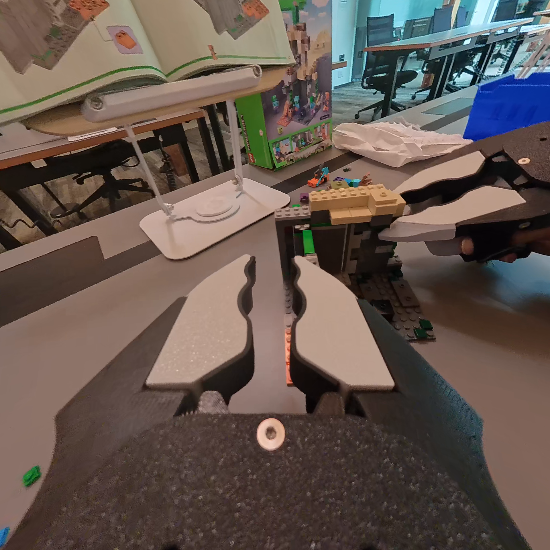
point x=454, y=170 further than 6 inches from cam Yes
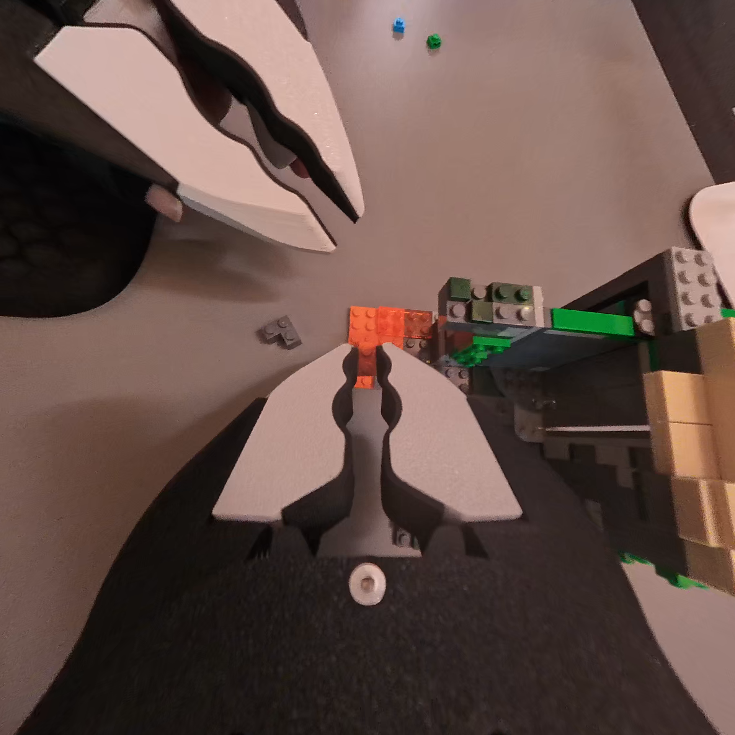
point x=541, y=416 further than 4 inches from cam Yes
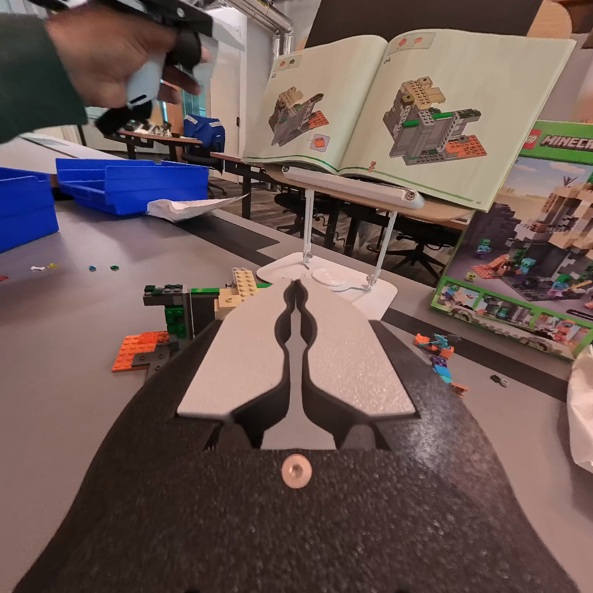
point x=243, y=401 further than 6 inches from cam No
